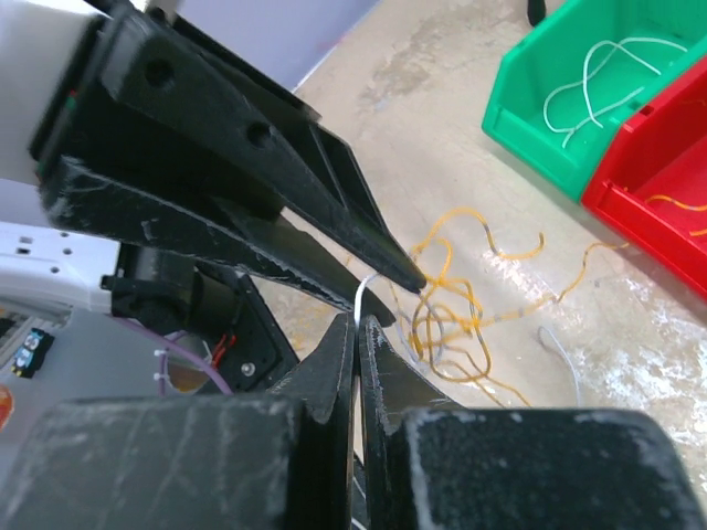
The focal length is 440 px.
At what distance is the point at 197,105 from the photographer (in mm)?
125

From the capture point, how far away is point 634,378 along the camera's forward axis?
294 mm

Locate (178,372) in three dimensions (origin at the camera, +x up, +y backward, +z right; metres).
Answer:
(-0.118, -0.506, -0.215)

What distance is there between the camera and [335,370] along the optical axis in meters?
0.092

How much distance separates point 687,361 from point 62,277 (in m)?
0.469

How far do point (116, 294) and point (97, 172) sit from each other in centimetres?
27.4

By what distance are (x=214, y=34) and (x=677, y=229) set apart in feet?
1.907

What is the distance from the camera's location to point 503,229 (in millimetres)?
384

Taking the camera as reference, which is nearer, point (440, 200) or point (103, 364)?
point (440, 200)

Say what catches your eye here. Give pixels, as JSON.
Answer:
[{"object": "yellow-orange cable", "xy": [433, 320]}, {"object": "white cable", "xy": [359, 297]}]

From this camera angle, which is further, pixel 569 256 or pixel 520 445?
pixel 569 256

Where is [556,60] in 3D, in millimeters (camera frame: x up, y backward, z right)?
(182, -370, 167)

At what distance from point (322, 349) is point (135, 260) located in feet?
1.102

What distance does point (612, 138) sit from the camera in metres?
0.291

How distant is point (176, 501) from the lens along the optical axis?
2.9 centimetres

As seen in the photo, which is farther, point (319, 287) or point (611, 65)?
point (611, 65)

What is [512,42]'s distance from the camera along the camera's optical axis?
460mm

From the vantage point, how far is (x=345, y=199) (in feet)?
0.551
